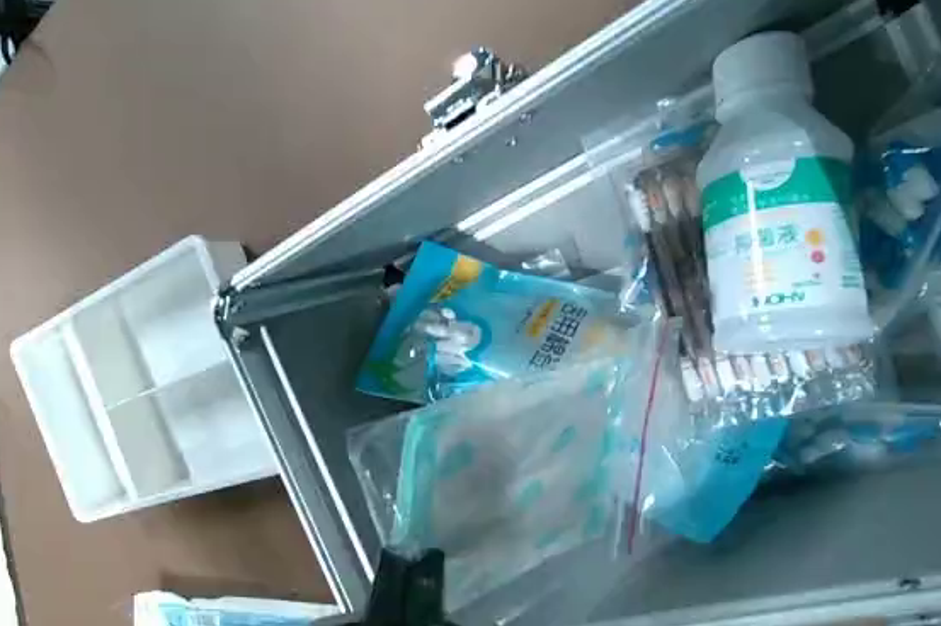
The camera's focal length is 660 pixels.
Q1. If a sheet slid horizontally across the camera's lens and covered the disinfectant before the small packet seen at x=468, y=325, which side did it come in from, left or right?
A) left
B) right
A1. B) right

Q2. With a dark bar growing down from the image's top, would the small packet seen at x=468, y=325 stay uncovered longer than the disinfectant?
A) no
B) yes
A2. B) yes

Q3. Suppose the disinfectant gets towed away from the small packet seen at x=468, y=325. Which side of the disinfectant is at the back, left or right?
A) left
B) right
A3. A) left

